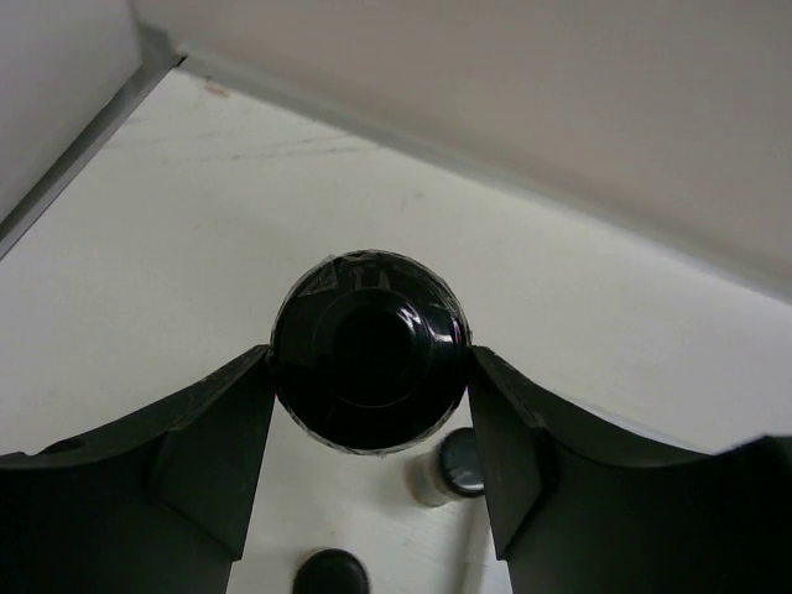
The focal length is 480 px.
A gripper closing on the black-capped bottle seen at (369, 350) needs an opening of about 5.5 centimeters.
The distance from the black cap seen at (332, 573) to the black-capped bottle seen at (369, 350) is 17.9 centimeters.
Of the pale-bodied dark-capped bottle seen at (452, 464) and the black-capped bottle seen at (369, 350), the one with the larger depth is the pale-bodied dark-capped bottle.
